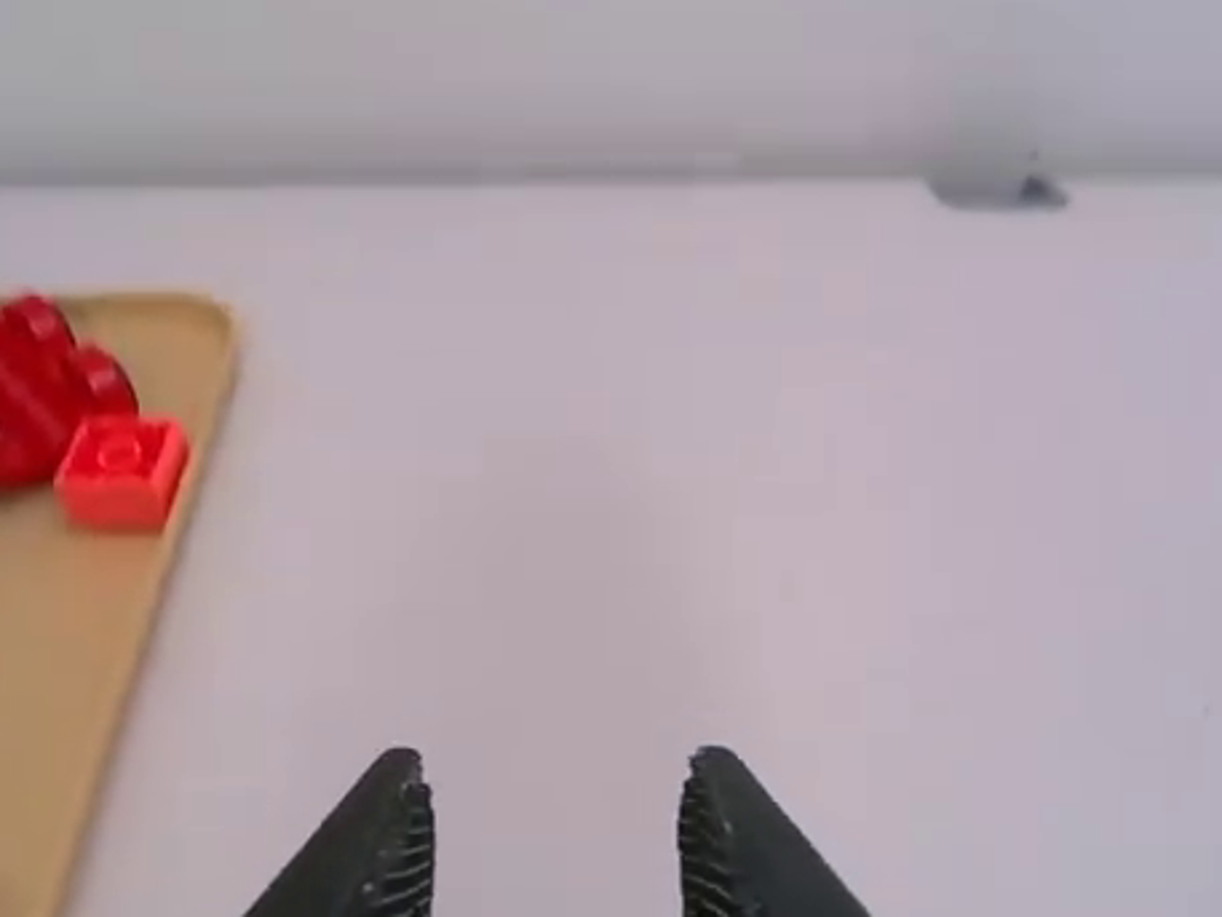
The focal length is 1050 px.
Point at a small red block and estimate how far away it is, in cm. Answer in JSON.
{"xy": [116, 482], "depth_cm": 32.1}
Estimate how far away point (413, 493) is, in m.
0.36
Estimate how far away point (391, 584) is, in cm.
32.5
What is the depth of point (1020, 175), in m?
0.55
